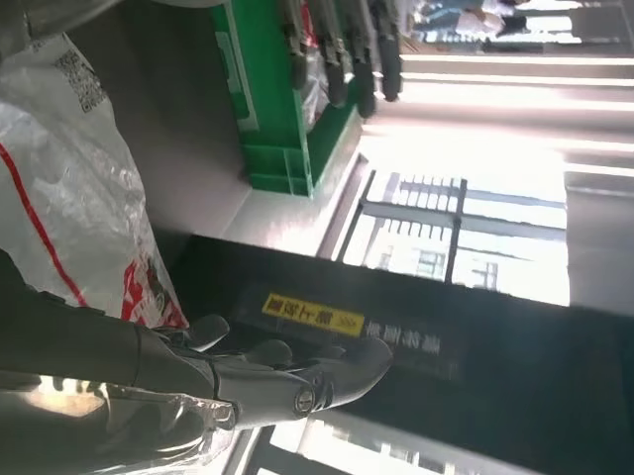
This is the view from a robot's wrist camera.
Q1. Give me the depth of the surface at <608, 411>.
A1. Around 0.31 metres.

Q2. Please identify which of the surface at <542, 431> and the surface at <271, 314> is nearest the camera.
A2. The surface at <542, 431>.

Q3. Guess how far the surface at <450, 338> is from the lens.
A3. Around 0.35 metres.

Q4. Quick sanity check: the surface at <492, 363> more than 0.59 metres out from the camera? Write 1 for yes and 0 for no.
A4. 0

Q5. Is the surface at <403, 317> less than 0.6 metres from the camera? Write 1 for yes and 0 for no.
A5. 1

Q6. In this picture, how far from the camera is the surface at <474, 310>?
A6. Around 0.37 metres.

